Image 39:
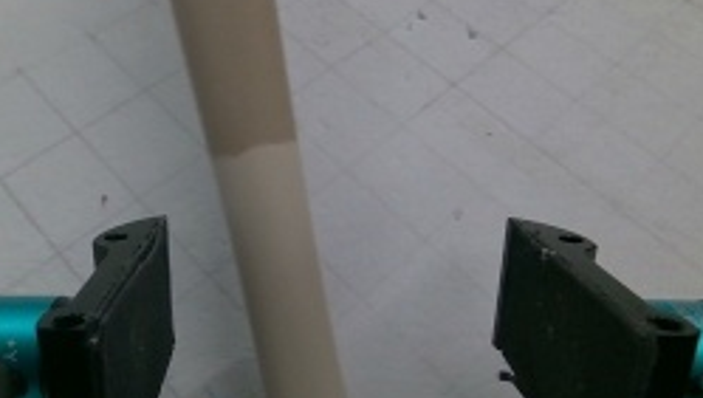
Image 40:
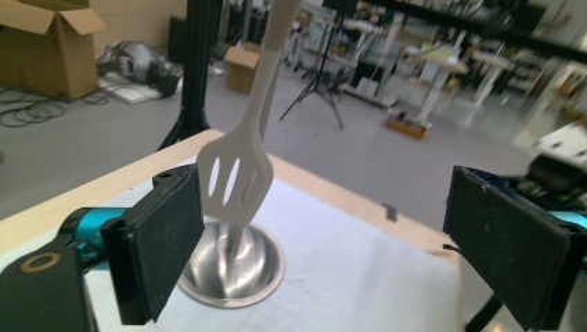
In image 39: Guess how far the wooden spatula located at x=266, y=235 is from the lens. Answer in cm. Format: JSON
{"estimate_cm": 12.7}
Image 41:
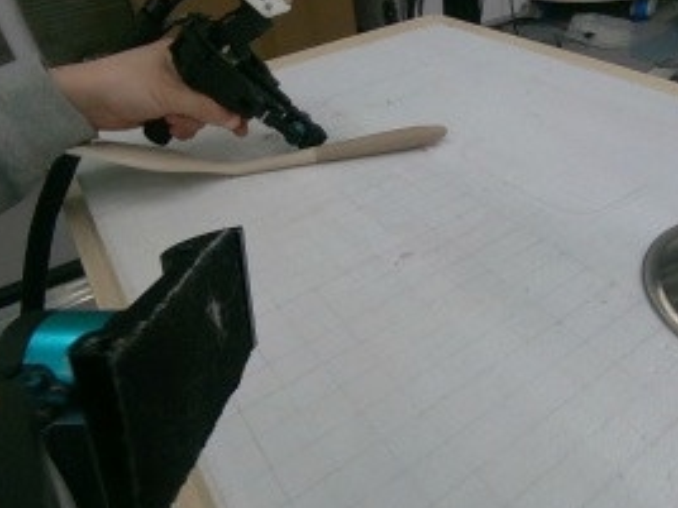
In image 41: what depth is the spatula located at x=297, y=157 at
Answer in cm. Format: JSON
{"estimate_cm": 48.2}
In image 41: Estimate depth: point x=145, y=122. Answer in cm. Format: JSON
{"estimate_cm": 46.6}
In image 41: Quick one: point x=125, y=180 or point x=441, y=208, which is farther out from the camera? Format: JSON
{"estimate": "point x=125, y=180"}
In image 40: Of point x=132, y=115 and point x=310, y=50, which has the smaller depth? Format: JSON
{"estimate": "point x=132, y=115"}
